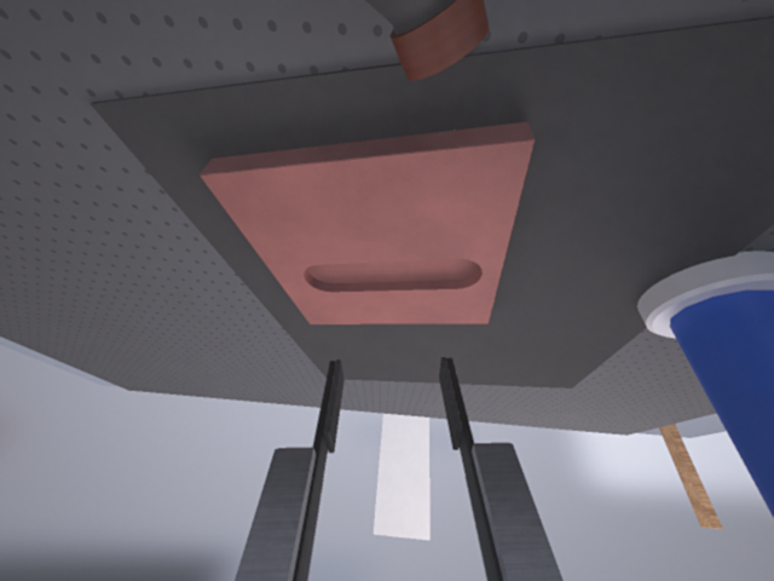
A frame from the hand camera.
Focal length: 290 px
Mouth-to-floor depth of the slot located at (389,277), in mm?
9 millimeters
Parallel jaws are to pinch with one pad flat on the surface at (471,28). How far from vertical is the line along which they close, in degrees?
40 degrees
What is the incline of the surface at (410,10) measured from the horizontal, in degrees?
34 degrees
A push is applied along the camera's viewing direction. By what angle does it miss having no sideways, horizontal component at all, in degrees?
55 degrees
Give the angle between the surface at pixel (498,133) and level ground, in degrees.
90 degrees
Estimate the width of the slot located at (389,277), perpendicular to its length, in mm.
35 millimeters
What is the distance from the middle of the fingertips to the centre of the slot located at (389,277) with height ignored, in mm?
41 millimeters
